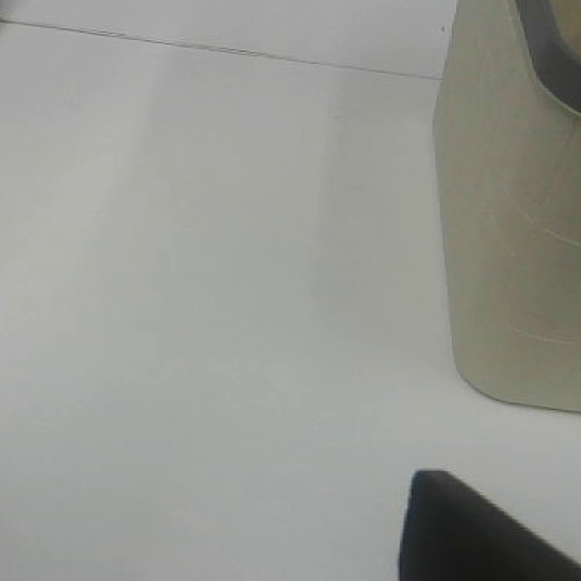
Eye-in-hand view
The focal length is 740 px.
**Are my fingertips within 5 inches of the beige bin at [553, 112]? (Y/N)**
N

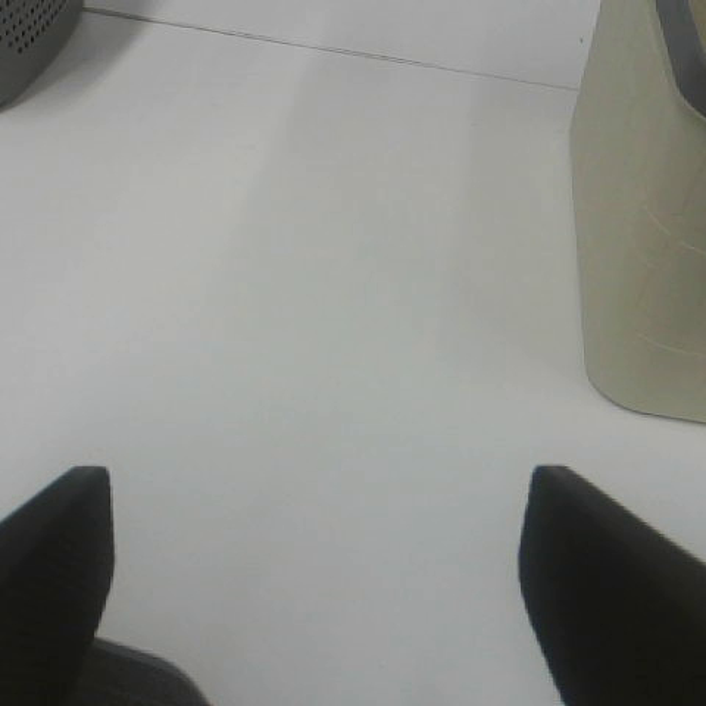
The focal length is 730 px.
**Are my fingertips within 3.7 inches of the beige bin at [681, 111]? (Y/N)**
N

